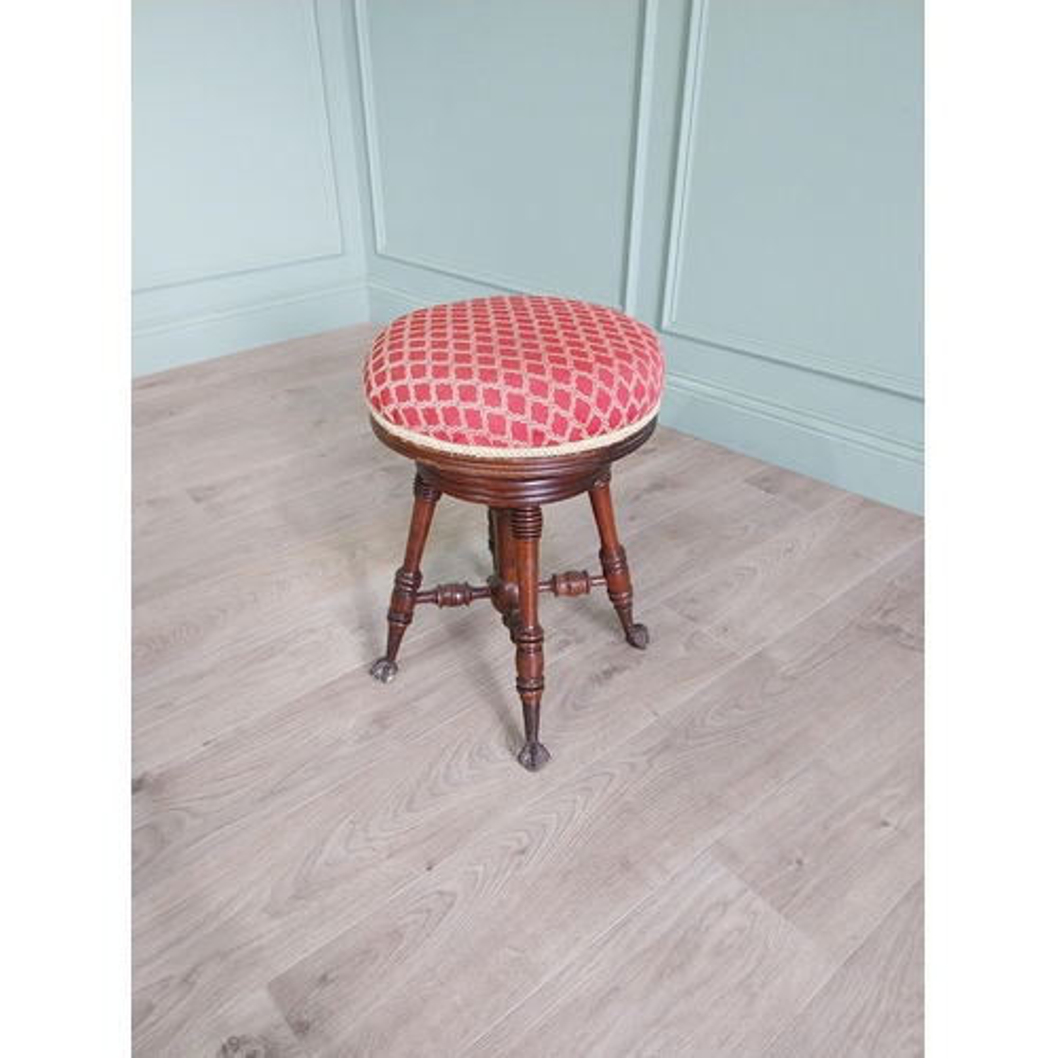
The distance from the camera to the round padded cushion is 1.28 m.
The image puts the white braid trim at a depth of 1.29 m.
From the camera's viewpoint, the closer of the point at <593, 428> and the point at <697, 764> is the point at <593, 428>.
